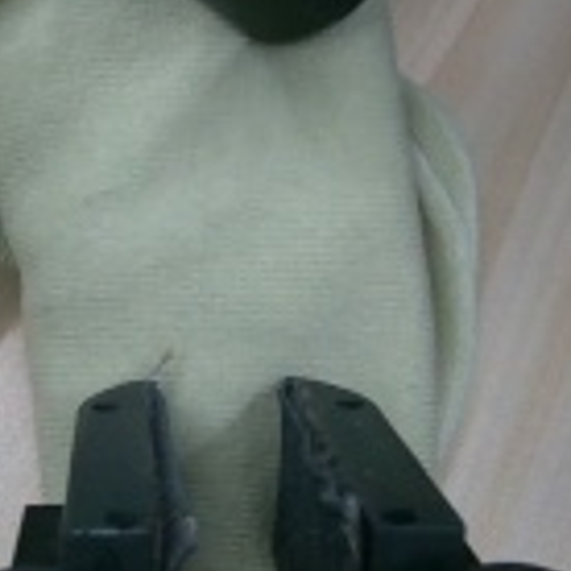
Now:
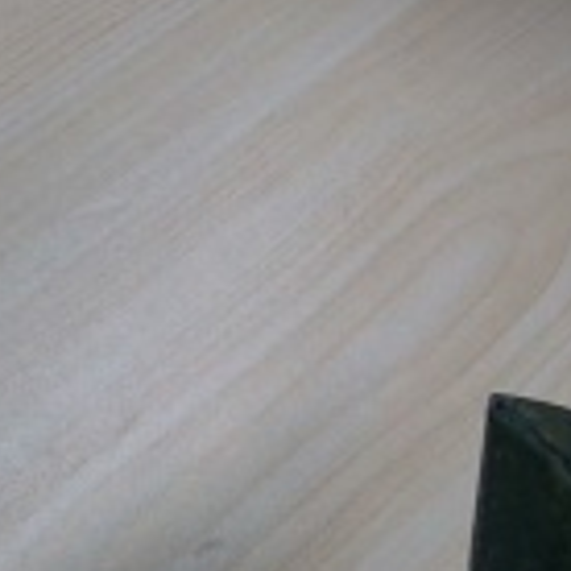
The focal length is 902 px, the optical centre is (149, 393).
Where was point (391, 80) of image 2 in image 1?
out of view
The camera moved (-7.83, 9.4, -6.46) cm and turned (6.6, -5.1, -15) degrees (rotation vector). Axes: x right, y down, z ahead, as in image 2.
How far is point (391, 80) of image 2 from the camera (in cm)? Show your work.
In image 1: out of view, so can't triangulate
Estimated depth: about 18.0 cm
